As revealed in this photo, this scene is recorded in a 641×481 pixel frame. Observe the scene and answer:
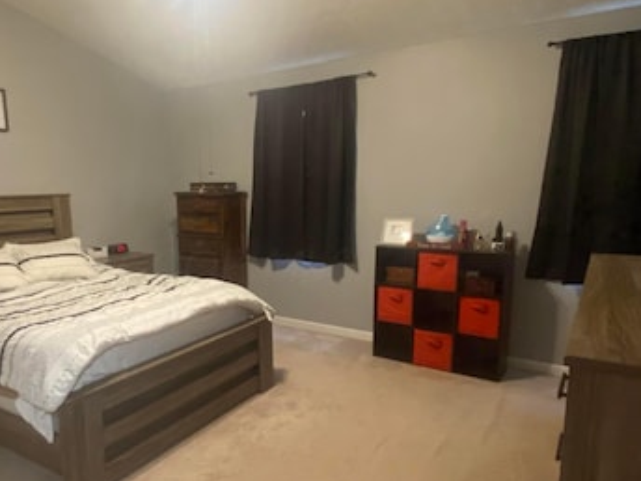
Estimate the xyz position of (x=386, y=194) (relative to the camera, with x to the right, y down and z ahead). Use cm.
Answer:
(48, -35, 417)

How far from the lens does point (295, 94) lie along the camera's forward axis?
171 inches

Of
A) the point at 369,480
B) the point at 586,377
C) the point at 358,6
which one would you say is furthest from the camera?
the point at 358,6

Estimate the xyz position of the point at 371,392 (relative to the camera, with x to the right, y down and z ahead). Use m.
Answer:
(0.30, 0.98, 3.28)

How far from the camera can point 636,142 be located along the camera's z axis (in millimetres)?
3320

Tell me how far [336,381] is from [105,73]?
334 cm

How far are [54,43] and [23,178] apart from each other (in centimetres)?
115

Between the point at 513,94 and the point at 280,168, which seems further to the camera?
the point at 280,168

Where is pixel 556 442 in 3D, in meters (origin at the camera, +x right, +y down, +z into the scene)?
(1.16, 1.03, 2.74)

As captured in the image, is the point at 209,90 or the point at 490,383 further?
the point at 209,90

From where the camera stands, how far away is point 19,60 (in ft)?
12.0

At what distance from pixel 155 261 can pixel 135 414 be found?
2977mm

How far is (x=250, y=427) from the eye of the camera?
8.89 ft

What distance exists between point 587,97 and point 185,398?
296 centimetres

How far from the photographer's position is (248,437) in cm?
261

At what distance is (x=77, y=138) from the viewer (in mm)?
4130

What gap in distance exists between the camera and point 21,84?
3.68 meters

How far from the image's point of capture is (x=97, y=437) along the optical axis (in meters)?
1.99

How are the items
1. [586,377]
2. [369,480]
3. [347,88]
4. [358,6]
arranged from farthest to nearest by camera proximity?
[347,88] → [358,6] → [369,480] → [586,377]

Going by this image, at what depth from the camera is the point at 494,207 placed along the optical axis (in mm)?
3808

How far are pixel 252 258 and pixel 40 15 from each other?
2.69 metres

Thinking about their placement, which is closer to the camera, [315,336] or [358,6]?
[358,6]

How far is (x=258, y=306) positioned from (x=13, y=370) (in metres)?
1.46
